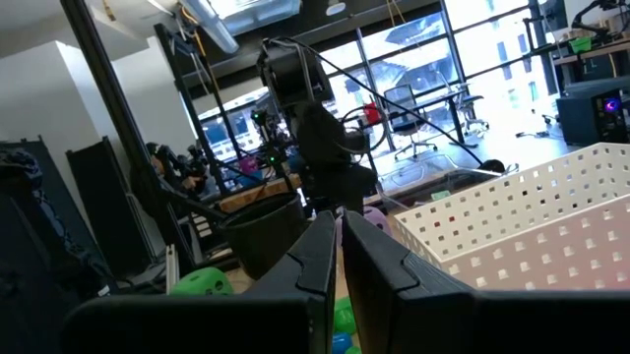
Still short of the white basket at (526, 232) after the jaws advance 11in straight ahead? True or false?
false
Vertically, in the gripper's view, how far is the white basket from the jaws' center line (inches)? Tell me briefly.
3.3in down.
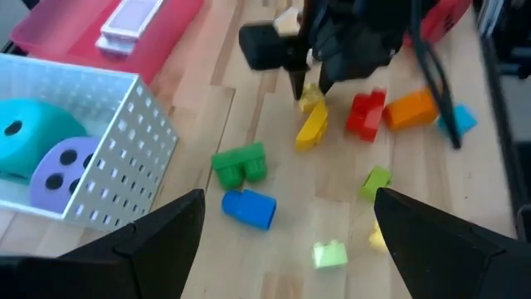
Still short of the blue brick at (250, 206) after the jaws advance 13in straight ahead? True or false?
false
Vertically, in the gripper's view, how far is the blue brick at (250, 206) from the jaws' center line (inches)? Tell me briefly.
3.9in down.
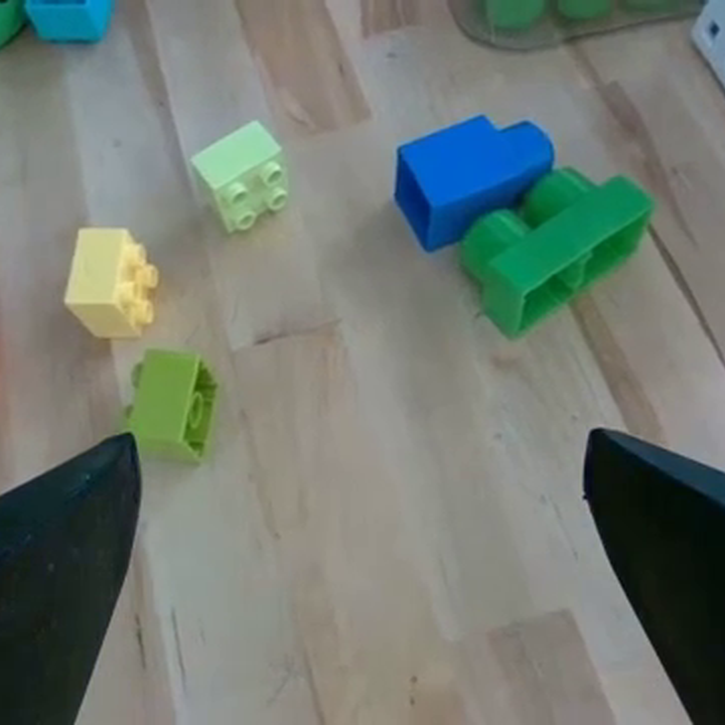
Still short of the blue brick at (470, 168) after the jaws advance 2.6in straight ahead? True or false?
true
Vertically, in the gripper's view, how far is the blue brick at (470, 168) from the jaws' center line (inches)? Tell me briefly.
1.4in up.
